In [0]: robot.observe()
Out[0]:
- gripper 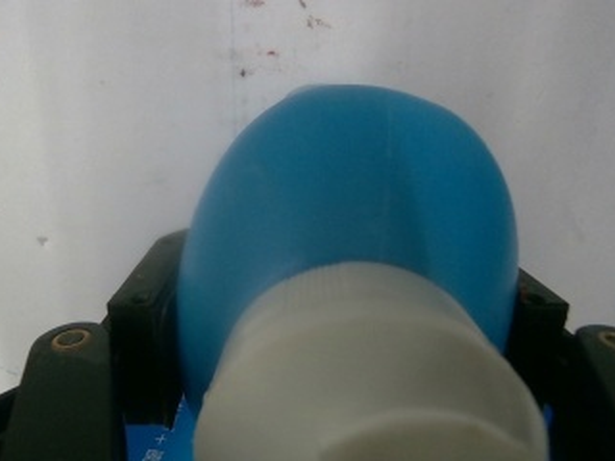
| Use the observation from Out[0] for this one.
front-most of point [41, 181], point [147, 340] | Point [147, 340] |
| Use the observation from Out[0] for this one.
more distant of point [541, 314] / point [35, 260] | Point [35, 260] |
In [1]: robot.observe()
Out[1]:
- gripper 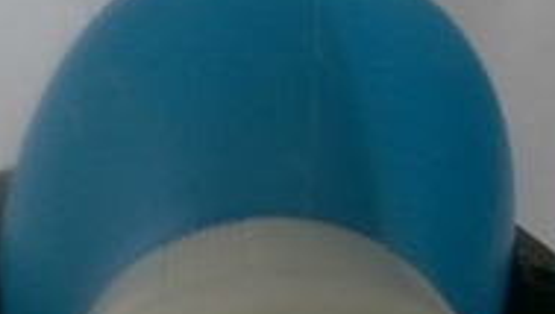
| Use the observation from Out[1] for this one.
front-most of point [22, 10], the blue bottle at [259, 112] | The blue bottle at [259, 112] |
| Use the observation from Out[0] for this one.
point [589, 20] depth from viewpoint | 8.4 inches |
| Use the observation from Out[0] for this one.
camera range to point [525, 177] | 9.2 inches |
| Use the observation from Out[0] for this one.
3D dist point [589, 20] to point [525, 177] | 3.1 inches |
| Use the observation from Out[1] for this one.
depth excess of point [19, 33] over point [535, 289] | 5.0 inches |
